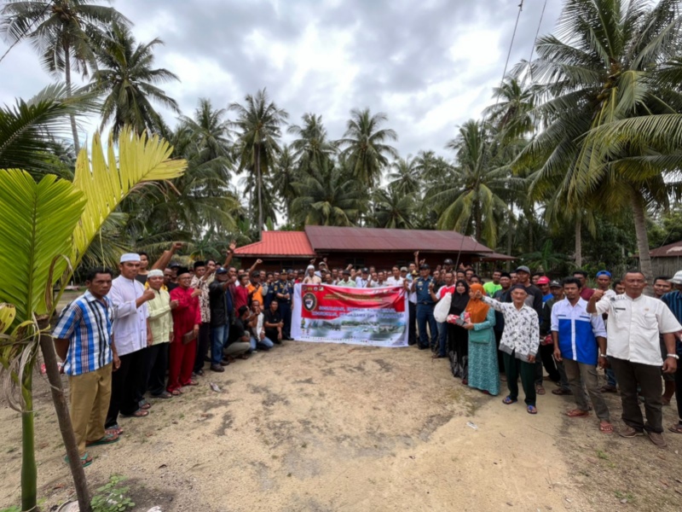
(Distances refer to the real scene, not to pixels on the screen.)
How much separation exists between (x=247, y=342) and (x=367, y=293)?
276 cm

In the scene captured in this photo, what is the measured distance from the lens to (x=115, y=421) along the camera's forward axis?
11.2 ft

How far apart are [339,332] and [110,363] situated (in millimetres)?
4648

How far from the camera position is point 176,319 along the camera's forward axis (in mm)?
4391

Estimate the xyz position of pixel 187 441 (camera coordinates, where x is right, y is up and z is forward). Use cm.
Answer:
(-162, -195, 323)

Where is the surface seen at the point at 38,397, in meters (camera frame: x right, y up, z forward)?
(-4.26, -1.99, 4.32)

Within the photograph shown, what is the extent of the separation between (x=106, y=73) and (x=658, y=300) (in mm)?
21558

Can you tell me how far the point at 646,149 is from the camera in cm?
731

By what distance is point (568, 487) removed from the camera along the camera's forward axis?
2.64 meters

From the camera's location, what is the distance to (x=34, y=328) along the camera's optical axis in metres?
1.61

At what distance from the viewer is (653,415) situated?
10.8ft

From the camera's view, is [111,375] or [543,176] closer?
[111,375]

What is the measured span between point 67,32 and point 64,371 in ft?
56.1

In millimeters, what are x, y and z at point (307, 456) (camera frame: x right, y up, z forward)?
(-333, -1983, 3033)

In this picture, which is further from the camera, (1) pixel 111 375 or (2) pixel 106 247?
(2) pixel 106 247

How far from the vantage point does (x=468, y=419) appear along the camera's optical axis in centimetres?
378

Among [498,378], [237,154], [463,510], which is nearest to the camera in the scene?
[463,510]

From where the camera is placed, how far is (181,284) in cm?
445

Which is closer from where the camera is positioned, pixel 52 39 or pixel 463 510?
pixel 463 510

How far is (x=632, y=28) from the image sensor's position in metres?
8.20

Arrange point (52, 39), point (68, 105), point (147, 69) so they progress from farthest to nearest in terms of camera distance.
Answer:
point (147, 69) > point (52, 39) > point (68, 105)

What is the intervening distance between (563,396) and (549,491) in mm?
2304

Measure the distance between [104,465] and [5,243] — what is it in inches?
96.6
